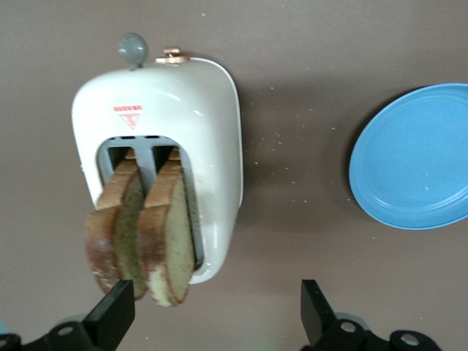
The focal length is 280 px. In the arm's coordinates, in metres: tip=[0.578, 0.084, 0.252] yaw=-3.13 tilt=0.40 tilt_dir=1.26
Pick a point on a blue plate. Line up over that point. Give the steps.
Blue plate: at (408, 164)
Spot straight below the gripper: (252, 139)
Error right in the image ≈ 0.212 m
Error up in the image ≈ -0.030 m
Image right, in the arm's axes = (cos(yaw), sin(yaw)) = (cos(-3.13), sin(-3.13)) = (-1.000, -0.012)
Image up, in the arm's axes = (-sin(yaw), cos(yaw)) = (0.012, -1.000)
Move = error right × image right + error up × image up = 0.212 × (-1.000, -0.012) + (-0.030) × (0.012, -1.000) = (-0.212, 0.027) m
New position = tip + move = (0.578, 0.084) + (-0.212, 0.027) = (0.366, 0.111) m
Distance to move = √((-0.212)² + 0.027²) = 0.214 m
Already lined up (within 0.02 m)? 0.214 ≥ 0.02, so no
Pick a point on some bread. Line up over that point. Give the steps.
Bread: at (164, 233)
Spot straight below the gripper: (252, 139)
Error right in the image ≈ -0.046 m
Error up in the image ≈ 0.004 m
Image right, in the arm's axes = (cos(yaw), sin(yaw)) = (cos(-3.13), sin(-3.13)) = (-1.000, -0.012)
Image up, in the arm's axes = (-sin(yaw), cos(yaw)) = (0.012, -1.000)
Move = error right × image right + error up × image up = -0.046 × (-1.000, -0.012) + 0.004 × (0.012, -1.000) = (0.046, -0.003) m
New position = tip + move = (0.578, 0.084) + (0.046, -0.003) = (0.624, 0.081) m
Distance to move = √(0.046² + (-0.003)²) = 0.046 m
Already lined up (within 0.02 m)? 0.046 ≥ 0.02, so no
